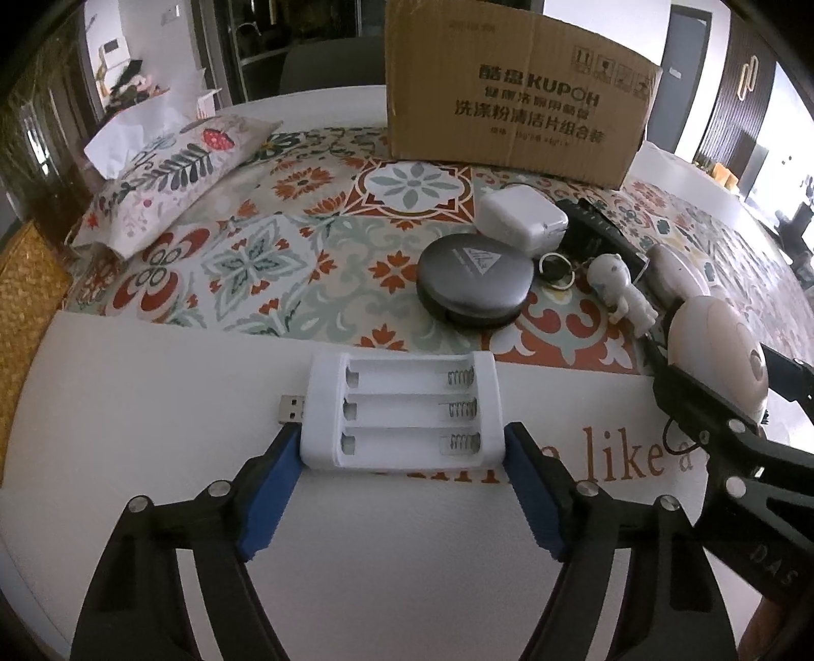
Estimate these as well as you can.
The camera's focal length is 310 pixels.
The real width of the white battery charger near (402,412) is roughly 0.048 m.
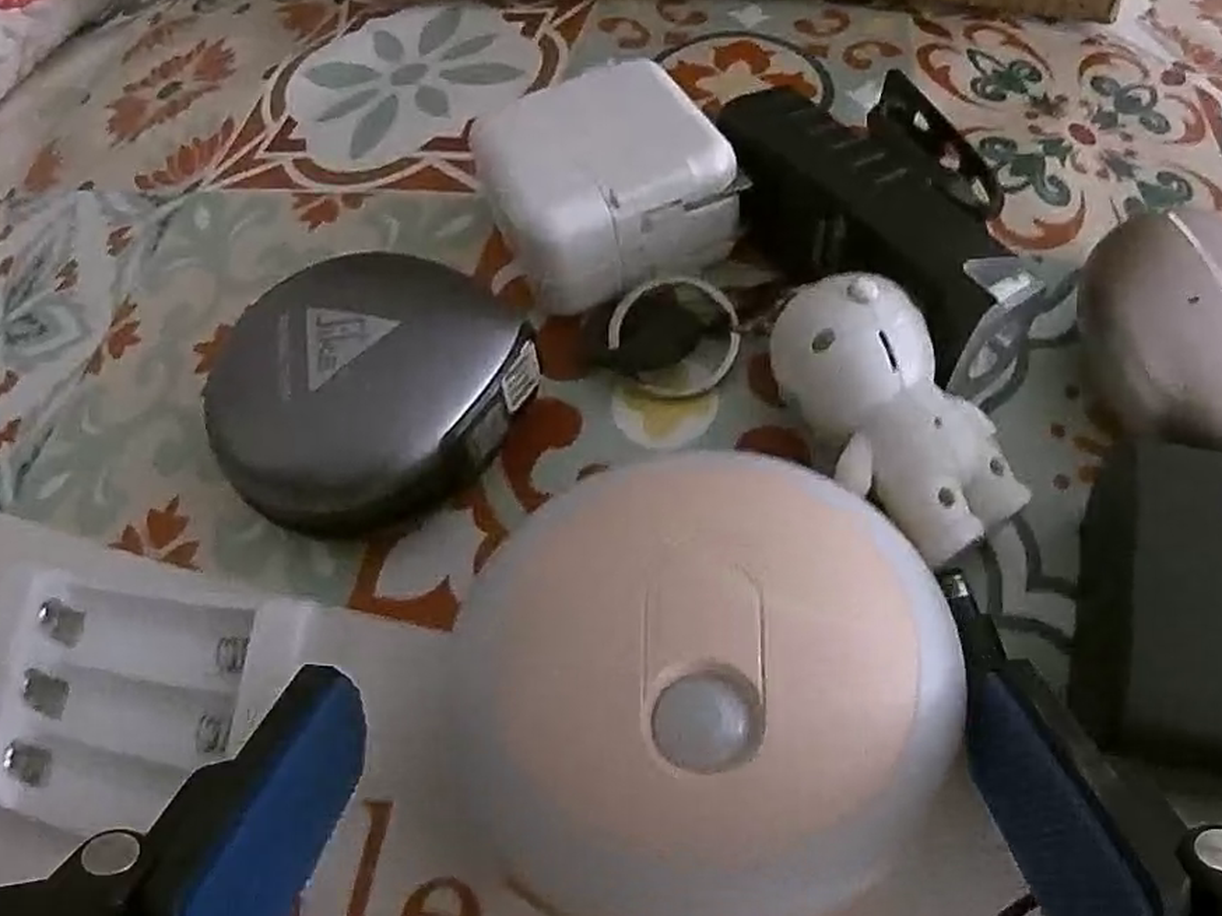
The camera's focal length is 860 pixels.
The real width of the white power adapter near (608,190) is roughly 0.045 m.
